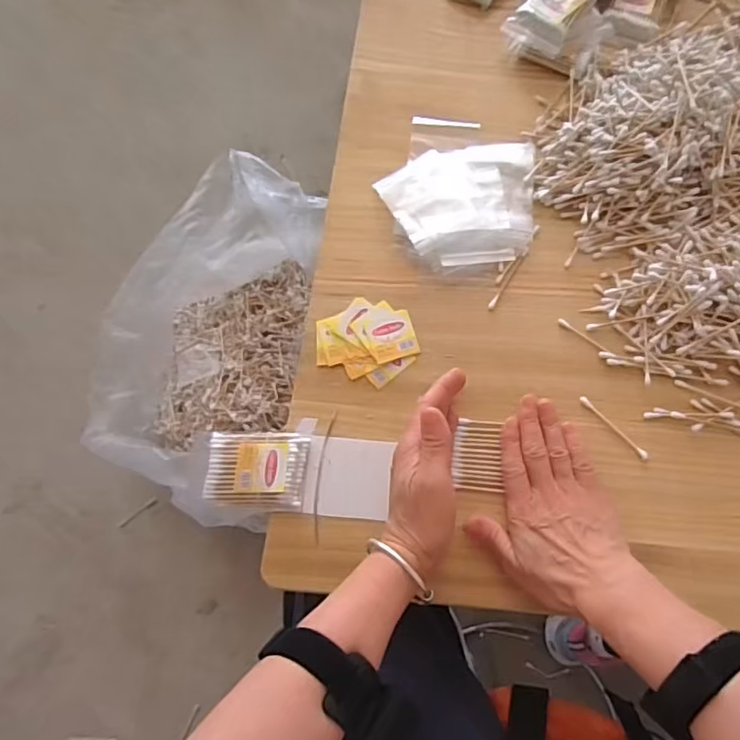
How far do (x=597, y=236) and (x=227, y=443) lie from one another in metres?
0.366

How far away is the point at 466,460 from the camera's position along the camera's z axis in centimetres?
45.2

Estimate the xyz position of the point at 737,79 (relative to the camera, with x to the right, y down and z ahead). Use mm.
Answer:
(334, -263, 467)

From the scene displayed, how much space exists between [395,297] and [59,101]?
1.323 m

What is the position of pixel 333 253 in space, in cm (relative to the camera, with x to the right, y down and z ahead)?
(-2.8, -10.5, 52.9)

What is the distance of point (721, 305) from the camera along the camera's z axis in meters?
0.428

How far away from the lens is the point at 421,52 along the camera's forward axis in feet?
1.922

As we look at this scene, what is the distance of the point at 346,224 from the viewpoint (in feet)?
1.768

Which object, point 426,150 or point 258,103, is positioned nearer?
point 426,150

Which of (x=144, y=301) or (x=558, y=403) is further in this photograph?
(x=144, y=301)

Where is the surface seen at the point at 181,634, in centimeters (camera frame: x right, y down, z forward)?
(-29.5, 43.6, 99.1)

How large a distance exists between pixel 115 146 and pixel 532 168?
1.301 m

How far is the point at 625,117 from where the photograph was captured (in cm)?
47.3

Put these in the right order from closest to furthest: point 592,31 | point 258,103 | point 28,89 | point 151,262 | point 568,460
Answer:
1. point 568,460
2. point 592,31
3. point 151,262
4. point 258,103
5. point 28,89

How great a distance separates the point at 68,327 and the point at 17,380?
0.153 metres

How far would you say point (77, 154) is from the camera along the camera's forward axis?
4.895ft

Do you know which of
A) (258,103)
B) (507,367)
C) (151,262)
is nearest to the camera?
(507,367)

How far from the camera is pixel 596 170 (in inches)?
18.81

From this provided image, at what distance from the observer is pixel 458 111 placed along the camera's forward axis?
0.564 m

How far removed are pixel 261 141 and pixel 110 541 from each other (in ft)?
2.796

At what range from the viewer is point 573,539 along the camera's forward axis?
387mm

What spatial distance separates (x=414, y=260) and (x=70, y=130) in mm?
1297
